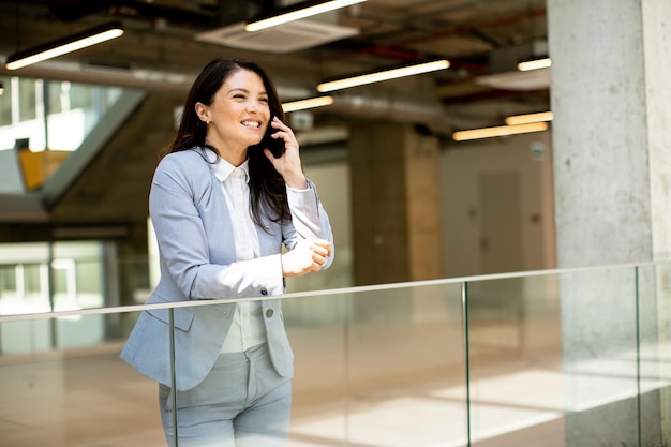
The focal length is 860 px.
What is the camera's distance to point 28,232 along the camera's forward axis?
44.0 ft

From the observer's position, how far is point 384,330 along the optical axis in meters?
5.60

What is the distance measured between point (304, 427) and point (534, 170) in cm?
1506

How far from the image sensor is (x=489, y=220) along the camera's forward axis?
17.5m

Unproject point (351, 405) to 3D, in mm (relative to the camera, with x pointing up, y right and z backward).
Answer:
(-673, 57, -3174)

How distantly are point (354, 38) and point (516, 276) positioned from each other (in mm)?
8205

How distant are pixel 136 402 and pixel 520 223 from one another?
15454mm

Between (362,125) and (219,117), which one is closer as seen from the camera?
(219,117)

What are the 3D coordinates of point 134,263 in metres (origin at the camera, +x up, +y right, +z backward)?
(-0.48, -2.42, -10.34)

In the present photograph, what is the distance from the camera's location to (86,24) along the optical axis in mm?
9852

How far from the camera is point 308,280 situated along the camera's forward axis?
1193cm

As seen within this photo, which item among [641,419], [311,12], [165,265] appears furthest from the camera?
[311,12]

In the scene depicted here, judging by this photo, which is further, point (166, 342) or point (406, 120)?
point (406, 120)

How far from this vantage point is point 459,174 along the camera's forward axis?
1816 cm

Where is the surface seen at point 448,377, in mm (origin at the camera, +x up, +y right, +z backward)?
(-631, 462, -3510)

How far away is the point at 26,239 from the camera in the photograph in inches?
528

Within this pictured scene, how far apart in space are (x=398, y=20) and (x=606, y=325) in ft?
23.4

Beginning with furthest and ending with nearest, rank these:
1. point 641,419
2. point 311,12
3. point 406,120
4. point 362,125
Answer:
point 362,125
point 406,120
point 311,12
point 641,419

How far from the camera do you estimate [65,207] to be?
538 inches

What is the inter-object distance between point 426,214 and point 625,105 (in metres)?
10.5

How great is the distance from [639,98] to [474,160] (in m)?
13.9

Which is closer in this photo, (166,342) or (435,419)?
(166,342)

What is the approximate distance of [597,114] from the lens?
14.0 feet
